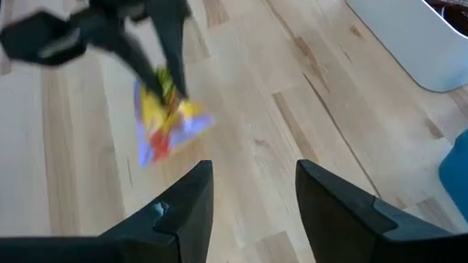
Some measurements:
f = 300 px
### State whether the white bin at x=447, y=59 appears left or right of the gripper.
right

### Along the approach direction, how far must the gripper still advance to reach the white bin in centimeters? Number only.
17.1

